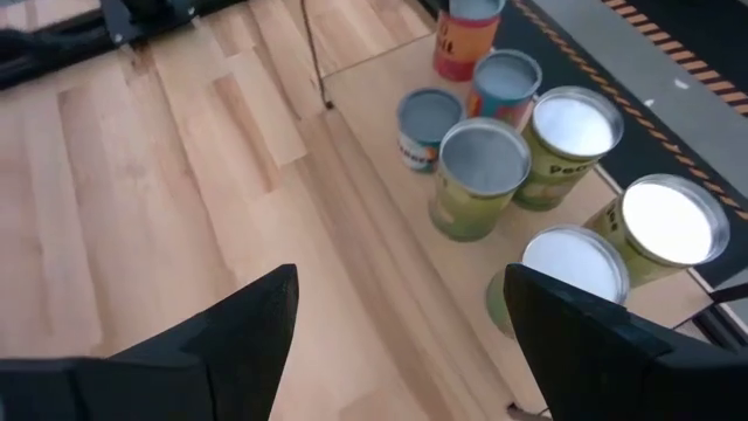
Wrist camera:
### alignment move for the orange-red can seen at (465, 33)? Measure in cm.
Right: 8.4 cm, then up: 9.2 cm.

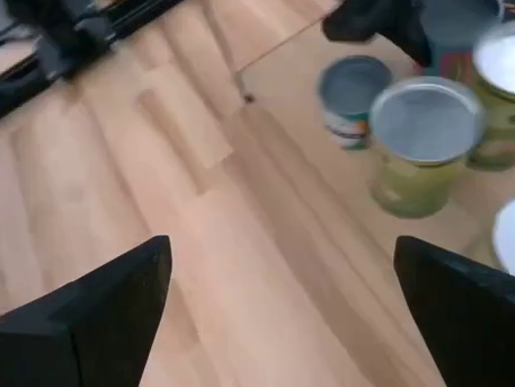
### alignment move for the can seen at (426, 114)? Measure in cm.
Right: 10.3 cm, then up: 1.5 cm.

